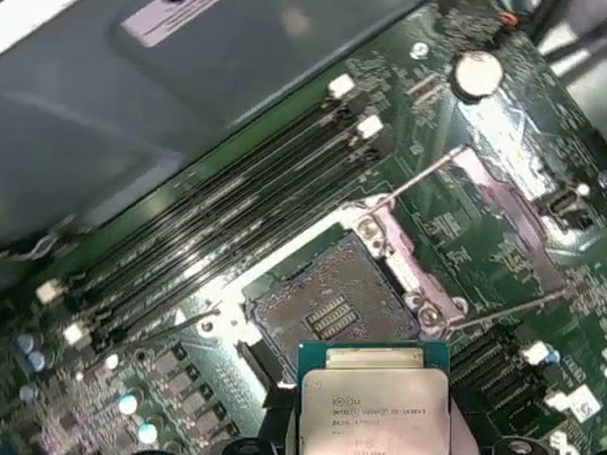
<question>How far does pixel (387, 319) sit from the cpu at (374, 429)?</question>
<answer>Roughly 3.1 inches.</answer>
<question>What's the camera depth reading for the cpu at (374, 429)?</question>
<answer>It's 5.9 inches away.</answer>
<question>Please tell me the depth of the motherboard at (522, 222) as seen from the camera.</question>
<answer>About 8.7 inches.</answer>
